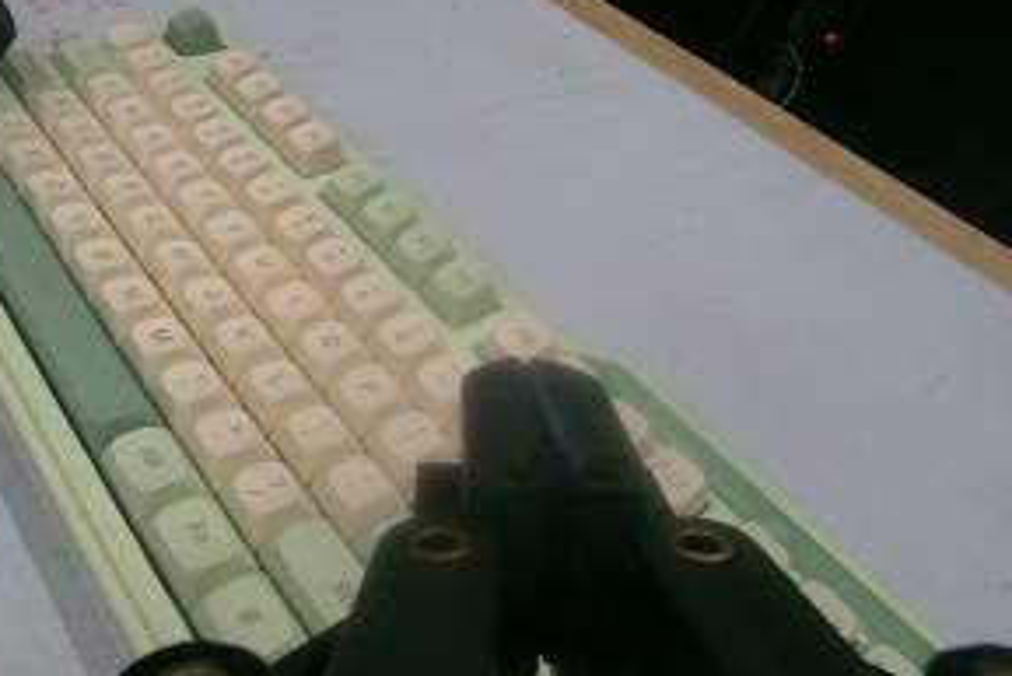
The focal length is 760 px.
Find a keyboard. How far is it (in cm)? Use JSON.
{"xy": [232, 313], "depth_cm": 21.4}
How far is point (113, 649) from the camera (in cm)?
17.3
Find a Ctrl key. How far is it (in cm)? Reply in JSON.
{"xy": [239, 618], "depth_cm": 15.4}
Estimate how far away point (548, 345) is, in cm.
21.6
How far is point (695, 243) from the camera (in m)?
0.343
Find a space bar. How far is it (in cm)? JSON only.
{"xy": [106, 404], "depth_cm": 18.5}
